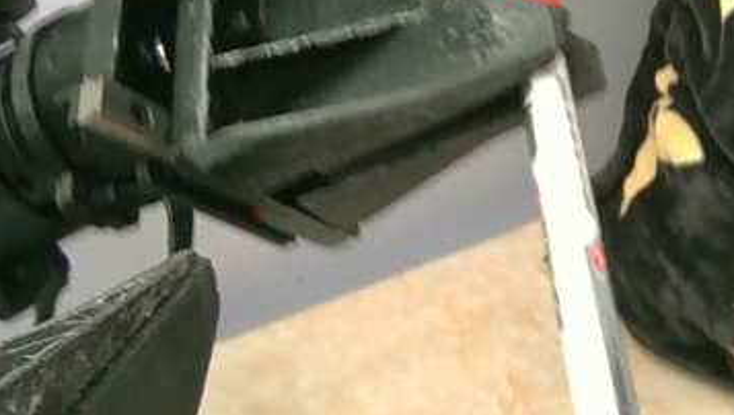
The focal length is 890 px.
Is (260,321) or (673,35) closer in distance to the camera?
(673,35)

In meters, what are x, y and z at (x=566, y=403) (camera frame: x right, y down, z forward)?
(0.156, 0.152, 0.687)

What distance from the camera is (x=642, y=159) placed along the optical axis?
71.2 cm

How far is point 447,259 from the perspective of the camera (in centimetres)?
87.8

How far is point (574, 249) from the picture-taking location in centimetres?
16.4

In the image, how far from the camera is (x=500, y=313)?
79.3cm

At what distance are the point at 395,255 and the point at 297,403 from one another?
0.210m

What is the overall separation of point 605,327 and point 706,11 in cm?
54.0

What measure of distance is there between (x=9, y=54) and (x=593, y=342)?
0.186 meters

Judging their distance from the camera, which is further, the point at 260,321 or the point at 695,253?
the point at 260,321

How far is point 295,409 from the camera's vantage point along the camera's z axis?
729mm

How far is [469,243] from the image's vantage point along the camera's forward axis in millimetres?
934

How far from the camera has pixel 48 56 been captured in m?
0.244

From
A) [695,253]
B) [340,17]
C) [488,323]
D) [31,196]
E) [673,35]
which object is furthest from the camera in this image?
[488,323]

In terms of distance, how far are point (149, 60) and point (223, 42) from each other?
21 mm

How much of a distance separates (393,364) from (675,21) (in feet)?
1.217

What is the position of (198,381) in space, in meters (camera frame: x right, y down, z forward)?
(-0.025, 0.026, 0.145)

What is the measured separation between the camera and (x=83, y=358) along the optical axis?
106mm

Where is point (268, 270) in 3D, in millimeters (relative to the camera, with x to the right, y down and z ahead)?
(-87, 56, 848)

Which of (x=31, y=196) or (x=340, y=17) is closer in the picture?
(x=340, y=17)

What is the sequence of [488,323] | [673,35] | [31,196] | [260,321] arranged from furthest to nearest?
[260,321] > [488,323] > [673,35] > [31,196]

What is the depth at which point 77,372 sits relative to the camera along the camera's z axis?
105 millimetres
